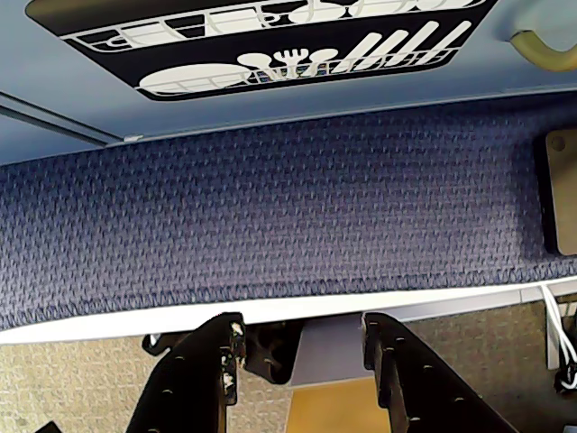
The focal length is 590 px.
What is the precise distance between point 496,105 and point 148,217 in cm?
13.8

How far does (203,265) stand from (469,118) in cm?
11.4

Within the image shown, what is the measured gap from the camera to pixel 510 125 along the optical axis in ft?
0.716

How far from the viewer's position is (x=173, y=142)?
8.68 inches

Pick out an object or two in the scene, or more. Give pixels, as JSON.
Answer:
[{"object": "dishwasher door", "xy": [271, 36]}]

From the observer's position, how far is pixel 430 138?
8.63 inches

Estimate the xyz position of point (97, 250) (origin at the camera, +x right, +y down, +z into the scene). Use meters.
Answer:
(-0.082, 0.015, 0.225)

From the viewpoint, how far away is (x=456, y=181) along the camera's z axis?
0.725 ft

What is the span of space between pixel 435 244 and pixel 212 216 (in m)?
0.085

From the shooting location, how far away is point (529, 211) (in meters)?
0.222

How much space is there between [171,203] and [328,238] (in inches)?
2.38

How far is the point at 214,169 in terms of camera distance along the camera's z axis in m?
0.220

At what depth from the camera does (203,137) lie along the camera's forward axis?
220 mm

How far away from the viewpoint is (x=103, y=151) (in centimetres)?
22.1

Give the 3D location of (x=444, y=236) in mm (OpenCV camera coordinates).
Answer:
(51, 9, 223)
